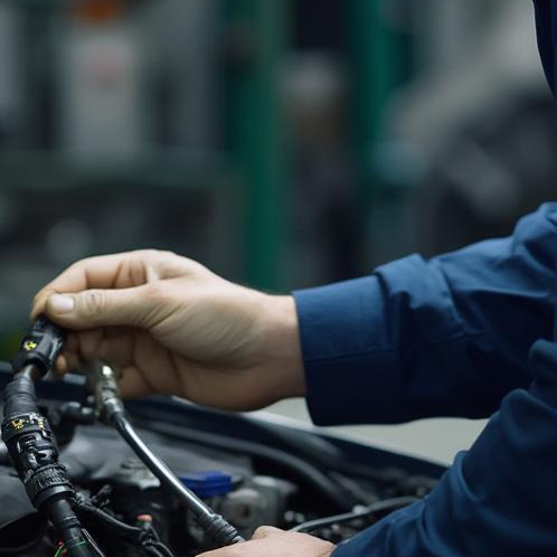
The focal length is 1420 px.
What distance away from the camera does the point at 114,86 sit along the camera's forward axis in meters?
5.39

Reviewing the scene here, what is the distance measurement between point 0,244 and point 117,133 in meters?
0.62

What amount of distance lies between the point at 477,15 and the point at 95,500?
5186 millimetres

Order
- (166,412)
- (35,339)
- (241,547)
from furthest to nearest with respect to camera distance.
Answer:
1. (166,412)
2. (35,339)
3. (241,547)

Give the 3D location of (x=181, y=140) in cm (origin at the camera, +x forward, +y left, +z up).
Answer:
(563, 38, 55)

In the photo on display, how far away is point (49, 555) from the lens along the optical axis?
1.35m

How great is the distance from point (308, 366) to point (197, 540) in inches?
9.3

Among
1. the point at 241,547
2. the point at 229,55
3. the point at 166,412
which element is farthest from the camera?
the point at 229,55

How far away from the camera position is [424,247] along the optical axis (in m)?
5.60

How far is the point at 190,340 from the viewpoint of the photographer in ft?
5.01

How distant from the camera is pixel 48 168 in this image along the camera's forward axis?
4944 millimetres

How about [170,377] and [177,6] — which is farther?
[177,6]

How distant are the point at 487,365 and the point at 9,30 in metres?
4.24

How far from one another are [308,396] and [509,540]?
0.61m

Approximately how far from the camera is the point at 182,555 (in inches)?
56.3

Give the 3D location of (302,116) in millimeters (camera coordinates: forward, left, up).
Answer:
(6174, -105, 701)

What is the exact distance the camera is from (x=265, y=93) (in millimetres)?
4434

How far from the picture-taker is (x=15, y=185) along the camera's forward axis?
4915mm

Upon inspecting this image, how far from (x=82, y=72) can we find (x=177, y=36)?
1.48ft

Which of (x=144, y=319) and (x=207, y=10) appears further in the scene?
(x=207, y=10)

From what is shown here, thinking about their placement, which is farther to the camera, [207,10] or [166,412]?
[207,10]

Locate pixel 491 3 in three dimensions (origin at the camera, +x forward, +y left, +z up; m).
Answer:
(6.30, -0.94, 1.21)

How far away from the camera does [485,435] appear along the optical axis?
39.4 inches
